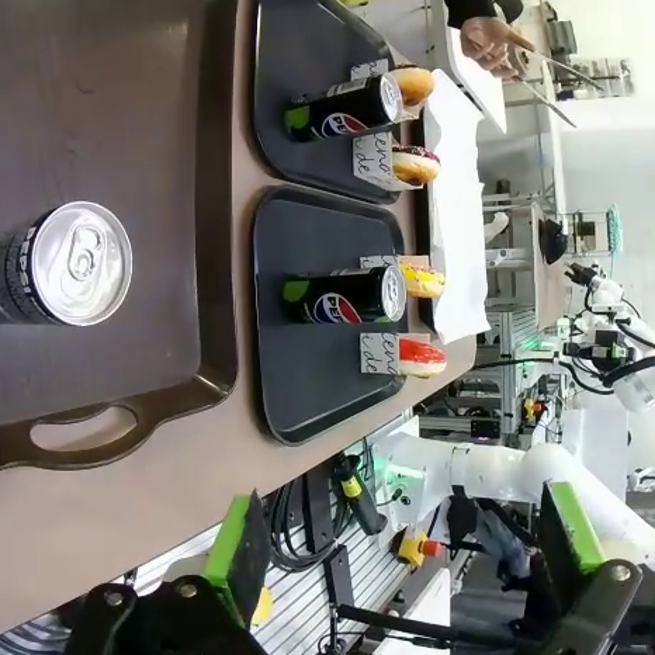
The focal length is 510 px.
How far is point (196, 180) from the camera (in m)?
0.383
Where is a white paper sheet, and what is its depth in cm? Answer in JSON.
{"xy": [450, 115], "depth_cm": 83.8}
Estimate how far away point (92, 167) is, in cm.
29.3
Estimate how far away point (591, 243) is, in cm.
319.4
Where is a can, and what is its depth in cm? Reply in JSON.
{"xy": [360, 106], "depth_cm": 45.1}
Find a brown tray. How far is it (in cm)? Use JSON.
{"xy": [92, 94], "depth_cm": 28.4}
